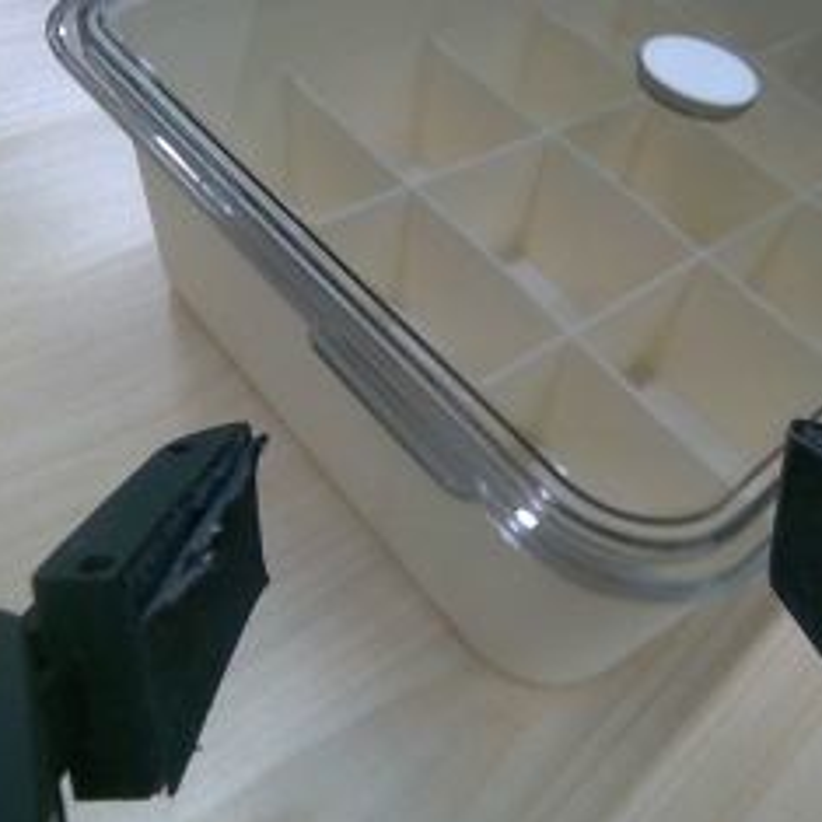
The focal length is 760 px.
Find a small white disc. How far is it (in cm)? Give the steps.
Location: (697, 78)
Endpoints: (641, 59), (754, 96)
Apparent size = √((754 - 641)² + (96 - 59)²) = 119 px
Actual size ≈ 3.4 cm
Distance = focal length × actual size / apparent size = 760 × 3.4 / 119 = 21.7 cm
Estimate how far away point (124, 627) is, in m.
0.07
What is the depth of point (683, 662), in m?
0.20
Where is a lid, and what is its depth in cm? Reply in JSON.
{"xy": [606, 278], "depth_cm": 24.8}
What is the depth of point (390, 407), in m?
0.13
